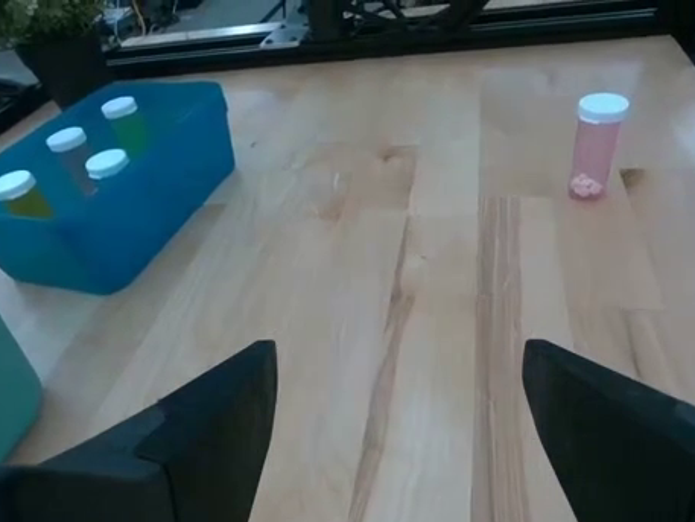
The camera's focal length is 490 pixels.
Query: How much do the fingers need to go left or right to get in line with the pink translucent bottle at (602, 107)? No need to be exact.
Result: Estimate: 0.13 m right.
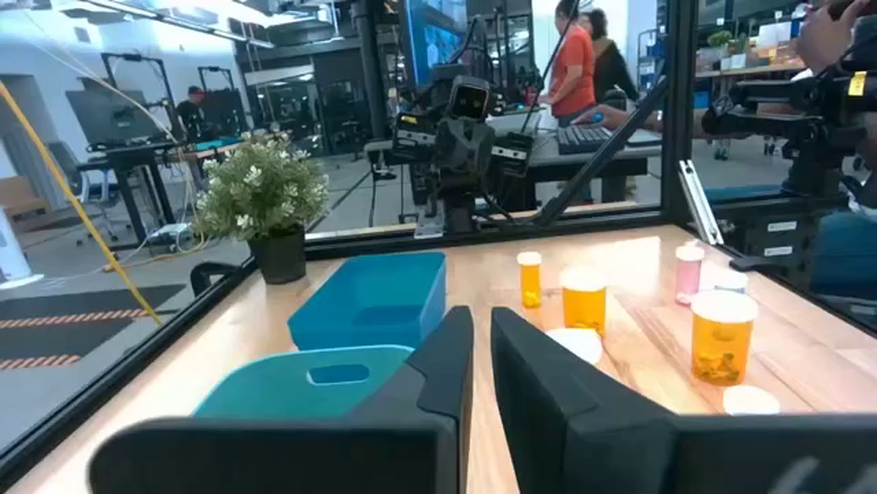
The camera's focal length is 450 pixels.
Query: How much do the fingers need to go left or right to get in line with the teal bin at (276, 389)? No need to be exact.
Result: Estimate: 0.13 m left.
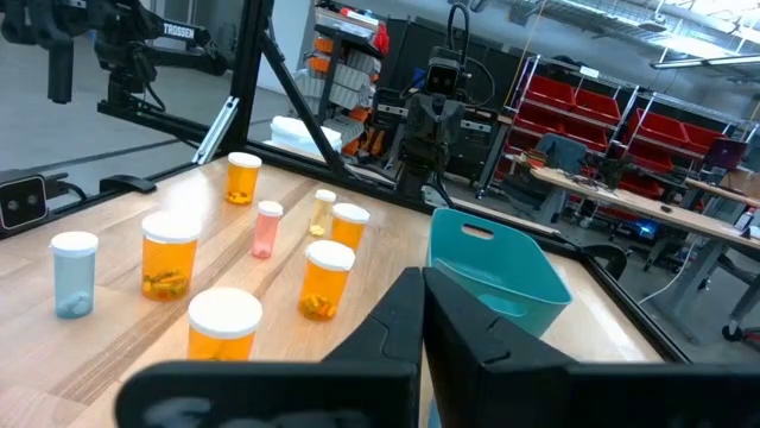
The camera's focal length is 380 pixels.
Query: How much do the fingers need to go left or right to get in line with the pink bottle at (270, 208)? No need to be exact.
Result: Estimate: 0.13 m left.
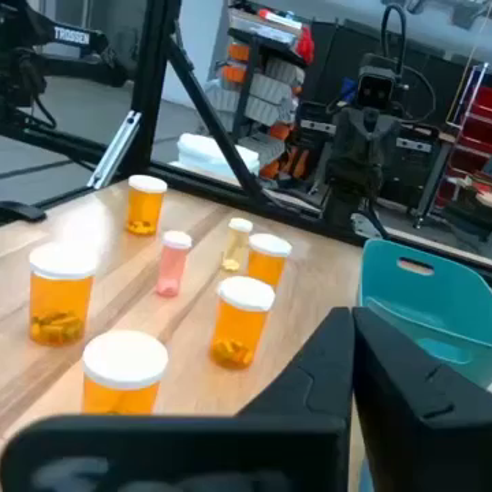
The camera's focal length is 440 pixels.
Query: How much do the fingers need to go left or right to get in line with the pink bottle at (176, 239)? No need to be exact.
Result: Estimate: 0.13 m left.
